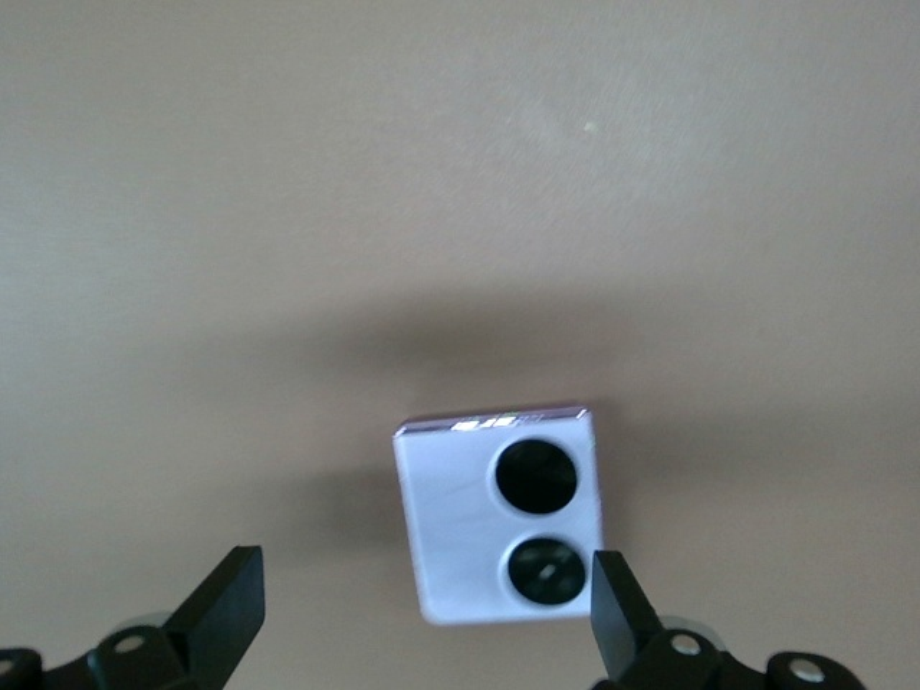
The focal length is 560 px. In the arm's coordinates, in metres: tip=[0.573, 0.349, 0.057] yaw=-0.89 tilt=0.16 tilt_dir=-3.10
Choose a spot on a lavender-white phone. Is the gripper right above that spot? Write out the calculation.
Lavender-white phone: pixel (498, 512)
Where the gripper would land: (449, 488)
Offset right in the image ≈ 0.019 m
Offset up in the image ≈ -0.009 m
Image right, in the arm's axes = (cos(yaw), sin(yaw)) = (cos(-0.89), sin(-0.89)) = (0.629, -0.777)
Image up, in the arm's axes = (-sin(yaw), cos(yaw)) = (0.777, 0.629)
Move = offset right × image right + offset up × image up = 0.019 × (0.629, -0.777) + (-0.009) × (0.777, 0.629) = (0.005, -0.020) m
Target = tip + move = (0.573, 0.349) + (0.005, -0.020) = (0.578, 0.329) m
Length of the move = √(0.005² + (-0.020)²) = 0.021 m
Lined up (within 0.02 m)? 0.021 ≥ 0.02, so no
